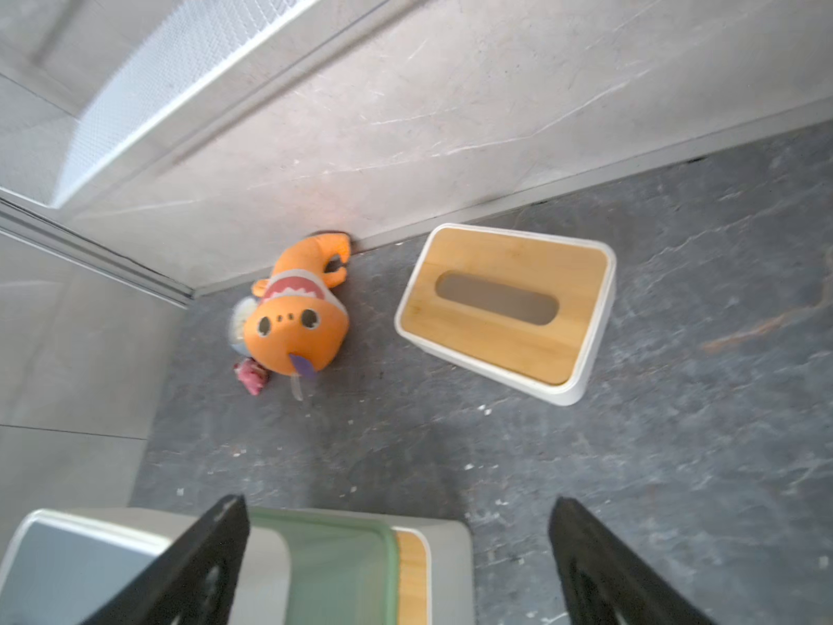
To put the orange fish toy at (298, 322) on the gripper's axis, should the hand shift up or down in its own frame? down
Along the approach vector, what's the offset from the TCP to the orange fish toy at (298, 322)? 29.4 centimeters
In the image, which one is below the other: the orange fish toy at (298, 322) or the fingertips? the fingertips
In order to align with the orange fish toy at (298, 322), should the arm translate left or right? left
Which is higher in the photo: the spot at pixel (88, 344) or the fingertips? the spot at pixel (88, 344)
